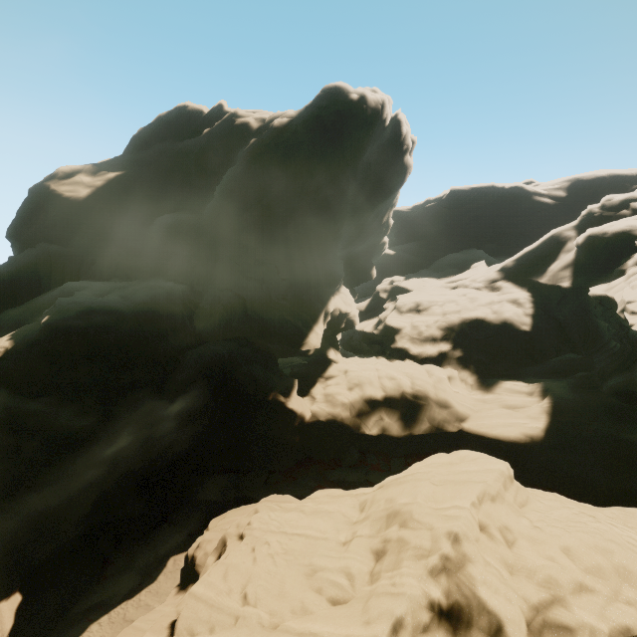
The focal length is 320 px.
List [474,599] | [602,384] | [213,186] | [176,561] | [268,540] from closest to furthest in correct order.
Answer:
1. [474,599]
2. [268,540]
3. [176,561]
4. [602,384]
5. [213,186]

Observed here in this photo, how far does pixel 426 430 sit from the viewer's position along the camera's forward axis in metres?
23.7

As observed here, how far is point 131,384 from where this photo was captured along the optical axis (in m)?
21.0

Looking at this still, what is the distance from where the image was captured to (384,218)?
130 ft

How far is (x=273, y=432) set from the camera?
23422 mm

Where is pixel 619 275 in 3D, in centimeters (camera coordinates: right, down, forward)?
(2213, -318, 2341)

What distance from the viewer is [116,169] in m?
35.1

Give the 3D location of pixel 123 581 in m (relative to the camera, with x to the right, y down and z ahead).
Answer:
(-9.78, 13.24, 16.02)

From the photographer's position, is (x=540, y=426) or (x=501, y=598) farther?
(x=540, y=426)

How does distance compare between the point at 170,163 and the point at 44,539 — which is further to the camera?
the point at 170,163

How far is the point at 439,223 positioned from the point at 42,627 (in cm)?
6399

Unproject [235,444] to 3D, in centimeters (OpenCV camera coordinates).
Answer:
(-583, 884, 2236)

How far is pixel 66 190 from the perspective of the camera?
104 ft

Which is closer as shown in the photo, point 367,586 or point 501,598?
point 501,598

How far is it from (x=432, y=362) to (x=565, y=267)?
15793 mm

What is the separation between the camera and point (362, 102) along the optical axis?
2938cm

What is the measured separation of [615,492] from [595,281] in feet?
52.8

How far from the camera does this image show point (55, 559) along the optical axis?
48.6 feet

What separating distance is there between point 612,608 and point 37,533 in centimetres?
2068

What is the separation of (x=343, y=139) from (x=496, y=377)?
24.6 metres

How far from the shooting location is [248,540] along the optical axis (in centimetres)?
1070

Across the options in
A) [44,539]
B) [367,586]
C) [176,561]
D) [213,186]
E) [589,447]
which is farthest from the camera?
[213,186]

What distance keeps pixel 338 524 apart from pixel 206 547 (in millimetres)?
6209
